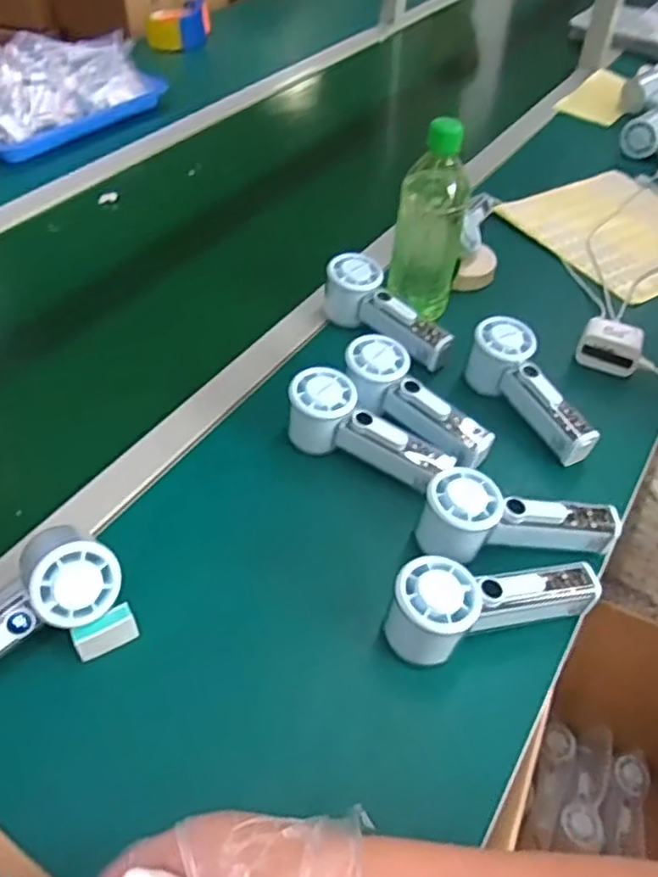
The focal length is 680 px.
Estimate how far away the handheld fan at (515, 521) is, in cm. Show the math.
Opposite edges: (425, 494), (615, 543)
Physical size: about 15.7 cm
Apparent size = sqrt((615 - 425)^2 + (543 - 494)^2) = 196 px
Depth = focal length * physical size / apparent size = 680 * 15.7 / 196 = 54.5 cm
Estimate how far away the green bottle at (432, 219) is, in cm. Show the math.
Opposite edges: (452, 117), (420, 318)
Physical size: about 20.5 cm
Apparent size = sqrt((452 - 420)^2 + (318 - 117)^2) = 204 px
Depth = focal length * physical size / apparent size = 680 * 20.5 / 204 = 68.3 cm
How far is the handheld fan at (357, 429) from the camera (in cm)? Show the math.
Opposite edges: (288, 386), (424, 492)
Physical size: about 15.2 cm
Apparent size = sqrt((424 - 288)^2 + (492 - 386)^2) = 172 px
Depth = focal length * physical size / apparent size = 680 * 15.2 / 172 = 60.1 cm
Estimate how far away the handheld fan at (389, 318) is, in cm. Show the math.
Opposite edges: (326, 278), (453, 341)
Physical size: about 15.0 cm
Apparent size = sqrt((453 - 326)^2 + (341 - 278)^2) = 142 px
Depth = focal length * physical size / apparent size = 680 * 15.0 / 142 = 71.8 cm
